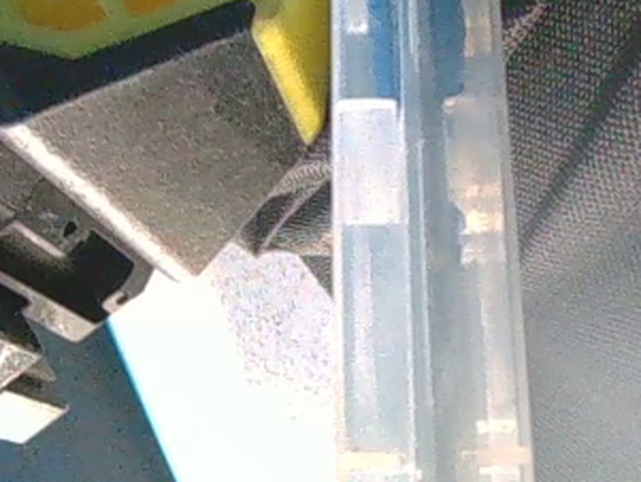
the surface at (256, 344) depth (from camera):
16.7 inches
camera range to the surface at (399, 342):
3.0 inches
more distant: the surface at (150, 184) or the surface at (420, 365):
the surface at (150, 184)
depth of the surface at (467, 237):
3.1 inches
